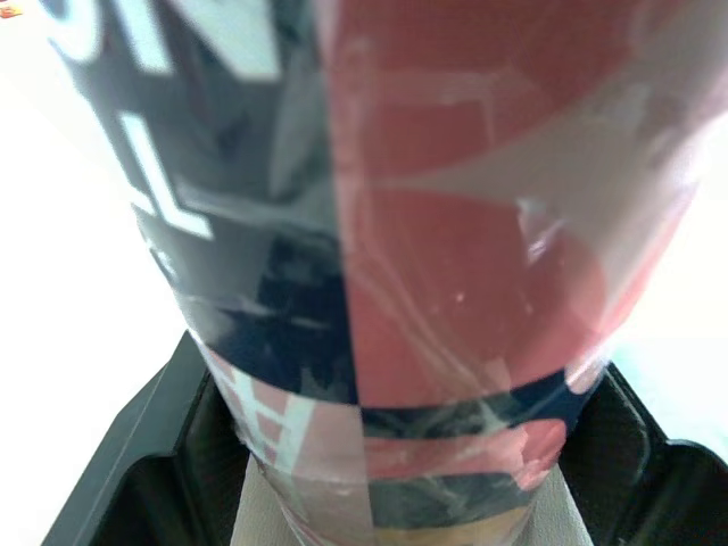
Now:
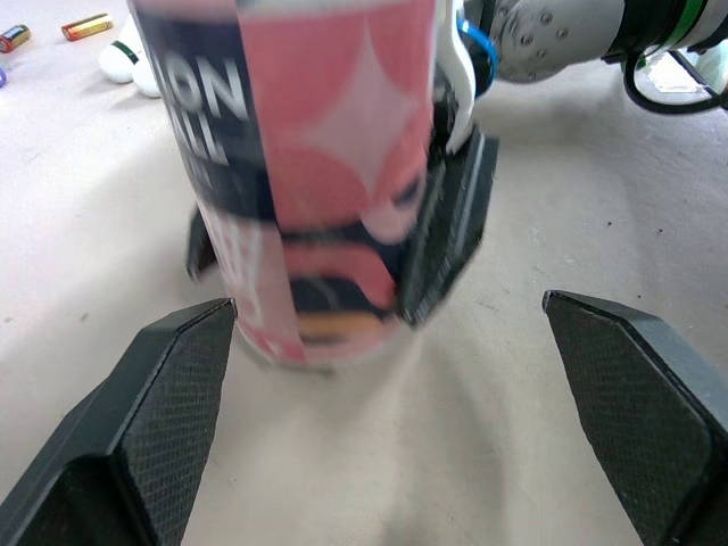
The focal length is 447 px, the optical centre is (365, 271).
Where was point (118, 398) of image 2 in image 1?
on the gripper
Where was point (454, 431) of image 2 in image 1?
out of view
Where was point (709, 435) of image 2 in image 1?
on the gripper
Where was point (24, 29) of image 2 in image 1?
out of view
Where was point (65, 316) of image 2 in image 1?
out of view
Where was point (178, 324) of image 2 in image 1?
on the gripper
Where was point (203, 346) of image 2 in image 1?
on the gripper
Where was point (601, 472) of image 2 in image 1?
out of view
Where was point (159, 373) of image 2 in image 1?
on the gripper
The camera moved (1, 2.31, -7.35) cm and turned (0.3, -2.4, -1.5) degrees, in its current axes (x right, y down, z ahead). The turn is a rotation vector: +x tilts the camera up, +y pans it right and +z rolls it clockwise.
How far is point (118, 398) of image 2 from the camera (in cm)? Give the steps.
Match in image 1: it moves with the camera, so can't triangulate
Depth by eye ≈ 6.2 cm
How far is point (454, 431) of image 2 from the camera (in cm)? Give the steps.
Match in image 1: out of view, so can't triangulate
Depth by eye ≈ 12.0 cm
